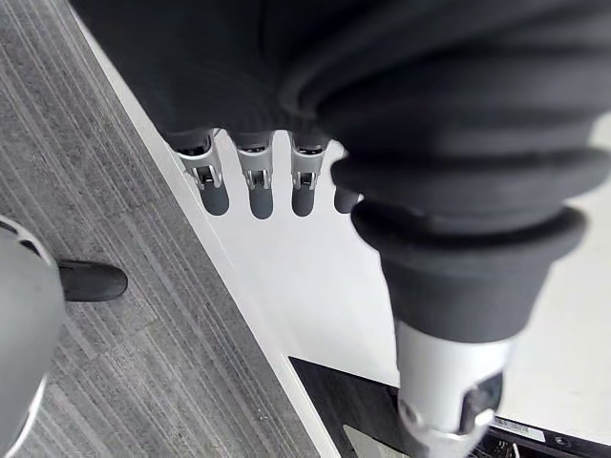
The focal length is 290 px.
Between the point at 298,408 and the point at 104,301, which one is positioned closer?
the point at 104,301

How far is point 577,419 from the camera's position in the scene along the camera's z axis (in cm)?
24.0

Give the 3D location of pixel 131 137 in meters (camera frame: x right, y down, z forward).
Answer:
(-0.354, -0.191, 0.562)

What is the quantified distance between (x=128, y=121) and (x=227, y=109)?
0.62m

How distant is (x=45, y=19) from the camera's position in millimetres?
500

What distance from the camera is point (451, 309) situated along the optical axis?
0.181ft

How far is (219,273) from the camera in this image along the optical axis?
2.083 feet

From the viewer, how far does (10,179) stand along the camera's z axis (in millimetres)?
447

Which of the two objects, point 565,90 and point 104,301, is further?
point 104,301

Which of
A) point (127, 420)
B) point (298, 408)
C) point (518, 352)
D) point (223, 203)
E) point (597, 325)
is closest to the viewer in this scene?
point (223, 203)

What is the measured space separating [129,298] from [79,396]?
17.0 cm

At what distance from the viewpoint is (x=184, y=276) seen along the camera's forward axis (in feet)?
1.94

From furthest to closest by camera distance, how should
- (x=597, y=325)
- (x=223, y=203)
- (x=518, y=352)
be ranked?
(x=518, y=352)
(x=597, y=325)
(x=223, y=203)

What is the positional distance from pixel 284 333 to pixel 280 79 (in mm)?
634

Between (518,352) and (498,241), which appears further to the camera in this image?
(518,352)

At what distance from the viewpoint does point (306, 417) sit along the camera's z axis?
729 mm

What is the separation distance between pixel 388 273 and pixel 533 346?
250mm

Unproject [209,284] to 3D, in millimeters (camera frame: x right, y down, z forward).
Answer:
(-224, 104, 620)

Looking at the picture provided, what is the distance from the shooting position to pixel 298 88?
0.06m

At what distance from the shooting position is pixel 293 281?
1.619 feet

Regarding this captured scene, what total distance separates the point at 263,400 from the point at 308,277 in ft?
1.27

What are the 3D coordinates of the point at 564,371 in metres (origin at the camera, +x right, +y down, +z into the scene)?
(0.199, 0.108, 0.228)

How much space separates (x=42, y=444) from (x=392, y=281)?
0.66 meters
